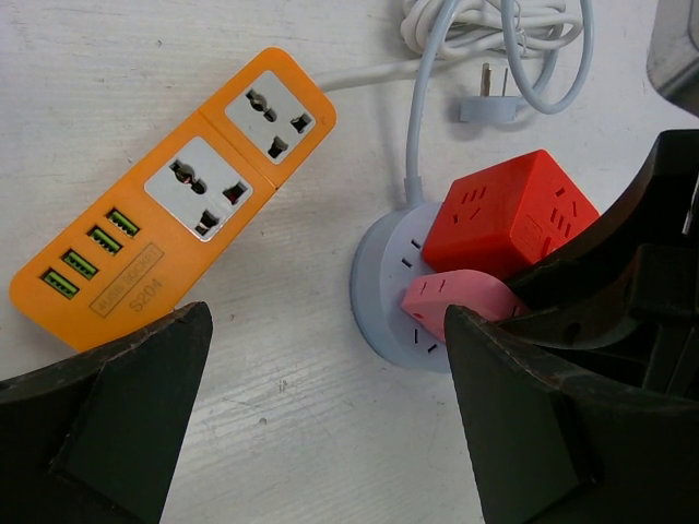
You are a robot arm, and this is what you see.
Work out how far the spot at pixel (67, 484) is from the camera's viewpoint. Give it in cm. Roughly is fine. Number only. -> 7
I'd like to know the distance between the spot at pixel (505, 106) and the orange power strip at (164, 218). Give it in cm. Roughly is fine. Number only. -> 23
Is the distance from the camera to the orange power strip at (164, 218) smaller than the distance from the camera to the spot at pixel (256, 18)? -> yep
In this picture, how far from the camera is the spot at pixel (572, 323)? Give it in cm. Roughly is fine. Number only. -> 14
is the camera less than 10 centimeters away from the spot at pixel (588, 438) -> yep
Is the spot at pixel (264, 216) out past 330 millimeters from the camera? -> nope
